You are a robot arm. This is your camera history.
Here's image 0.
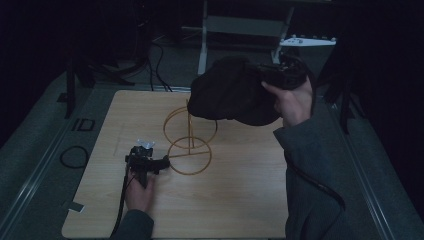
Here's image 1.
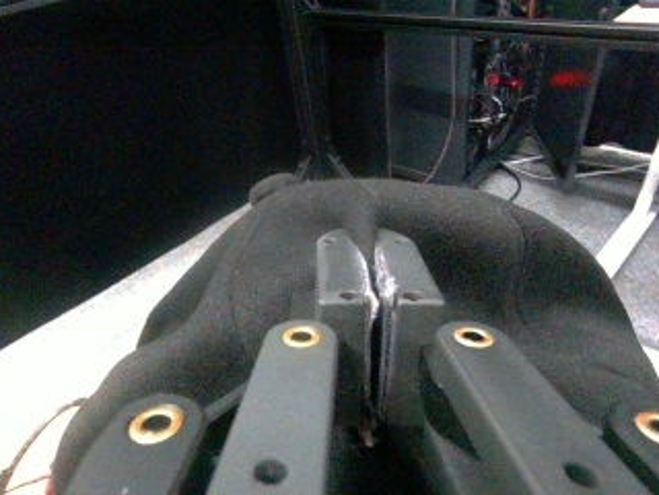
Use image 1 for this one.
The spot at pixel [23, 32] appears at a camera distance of 99 cm.
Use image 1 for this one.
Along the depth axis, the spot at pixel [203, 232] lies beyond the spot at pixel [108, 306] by 24 cm.
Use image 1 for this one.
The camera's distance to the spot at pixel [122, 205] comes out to 134 cm.
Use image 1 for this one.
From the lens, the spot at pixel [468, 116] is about 154 cm away.
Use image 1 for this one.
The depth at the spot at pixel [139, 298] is 139 cm.
